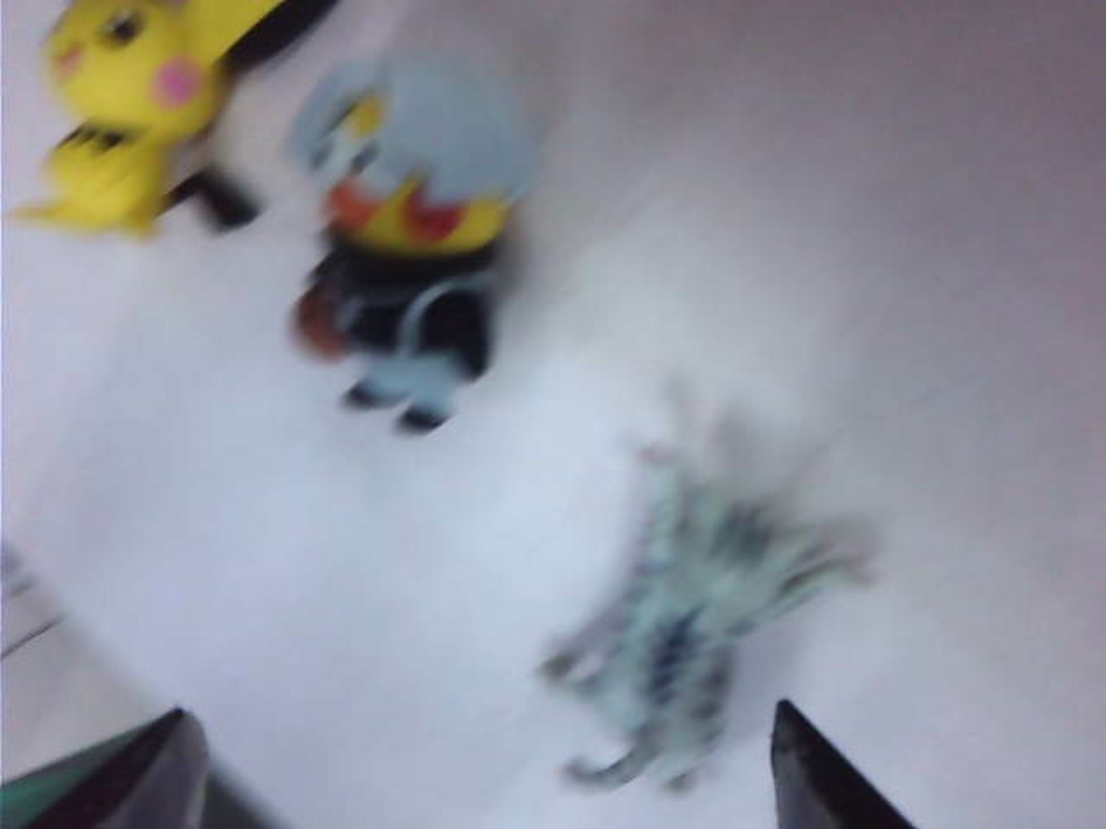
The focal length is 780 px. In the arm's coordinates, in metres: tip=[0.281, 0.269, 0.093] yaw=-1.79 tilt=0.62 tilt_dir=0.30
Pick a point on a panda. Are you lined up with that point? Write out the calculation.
Panda: at (406, 242)
Going straight down, the gripper lands at: (619, 603)
Error right in the picture ≈ -0.027 m
Error up in the picture ≈ 0.064 m
Picture right, in the arm's axes = (cos(yaw), sin(yaw)) = (cos(-1.79), sin(-1.79)) = (-0.217, -0.976)
Picture up, in the arm's axes = (-sin(yaw), cos(yaw)) = (0.976, -0.217)
Move = error right × picture right + error up × picture up = -0.027 × (-0.217, -0.976) + 0.064 × (0.976, -0.217) = (0.068, 0.012) m
Goal = tip + move = (0.281, 0.269) + (0.068, 0.012) = (0.349, 0.281) m
Length of the move = √(0.068² + 0.012²) = 0.069 m
Lined up (within 0.02 m)? 0.069 ≥ 0.02, so no
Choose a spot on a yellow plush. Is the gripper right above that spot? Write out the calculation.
Yellow plush: at (121, 95)
Going straight down, the gripper lands at: (619, 603)
Error right in the picture ≈ -0.092 m
Error up in the picture ≈ 0.094 m
Picture right, in the arm's axes = (cos(yaw), sin(yaw)) = (cos(-1.79), sin(-1.79)) = (-0.217, -0.976)
Picture up, in the arm's axes = (-sin(yaw), cos(yaw)) = (0.976, -0.217)
Move = error right × picture right + error up × picture up = -0.092 × (-0.217, -0.976) + 0.094 × (0.976, -0.217) = (0.112, 0.069) m
Goal = tip + move = (0.281, 0.269) + (0.112, 0.069) = (0.393, 0.338) m
Length of the move = √(0.112² + 0.069²) = 0.132 m
Lined up (within 0.02 m)? 0.132 ≥ 0.02, so no
